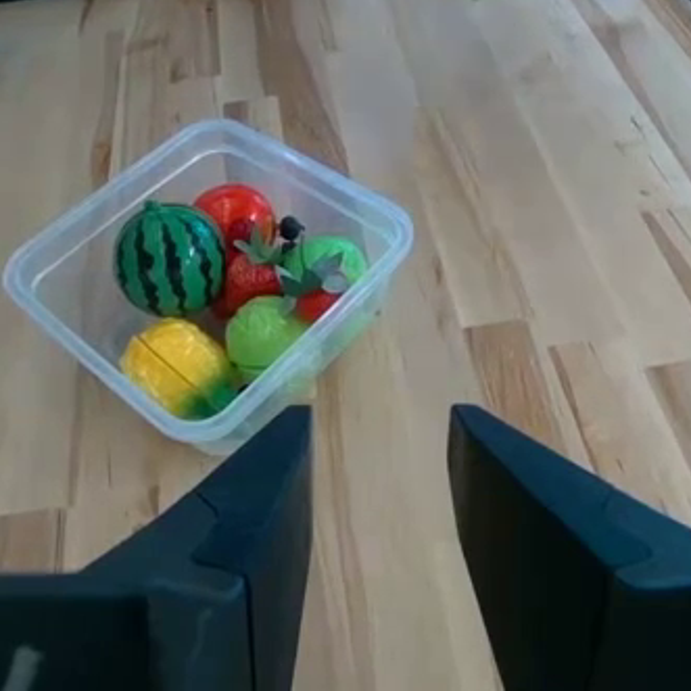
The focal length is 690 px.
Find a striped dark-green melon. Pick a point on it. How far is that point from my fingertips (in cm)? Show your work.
Where the fingertips would meet: pixel (396, 433), depth: about 10.9 cm
Striped dark-green melon: pixel (168, 261), depth: about 36.8 cm
Forward = object depth - fingertip depth = 36.8 - 10.9 = 25.9 cm
Right of the fingertips: about -9.6 cm
Down from the fingertips: about -4.7 cm
Total distance = sqrt(forward^2 + right^2 + down^2) = sqrt(25.9^2 + (-9.6)^2 + (-4.7)^2) = 28.0 cm
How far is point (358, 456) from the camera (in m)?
0.362
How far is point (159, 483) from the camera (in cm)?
36.2
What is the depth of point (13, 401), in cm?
40.1
